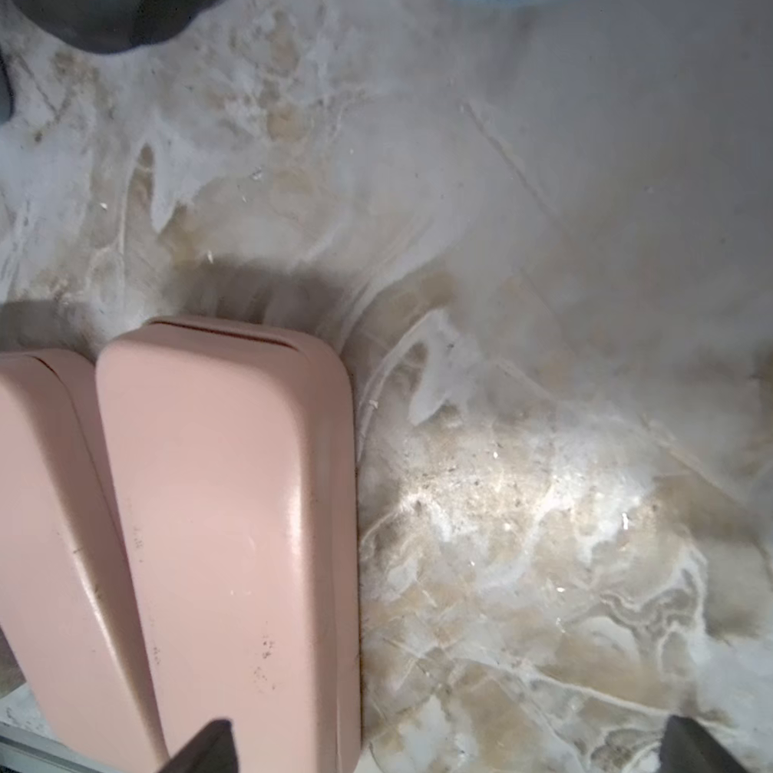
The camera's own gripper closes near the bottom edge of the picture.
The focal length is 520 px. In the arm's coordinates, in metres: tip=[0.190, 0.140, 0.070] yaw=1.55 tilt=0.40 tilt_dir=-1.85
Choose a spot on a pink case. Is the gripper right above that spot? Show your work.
Pink case: pixel (226, 402)
Where the gripper would land: (536, 572)
Gap right in the image ≈ -0.071 m
Gap up in the image ≈ 0.047 m
Image right, in the arm's axes = (cos(yaw), sin(yaw)) = (cos(1.55), sin(1.55)) = (0.021, 1.000)
Image up, in the arm's axes = (-sin(yaw), cos(yaw)) = (-1.000, 0.021)
Move = gap right × image right + gap up × image up = -0.071 × (0.021, 1.000) + 0.047 × (-1.000, 0.021) = (-0.048, -0.070) m
Goal = tip + move = (0.190, 0.140) + (-0.048, -0.070) = (0.142, 0.070) m
Distance to move = √((-0.048)² + (-0.070)²) = 0.085 m
Lined up (within 0.02 m)? 0.085 ≥ 0.02, so no
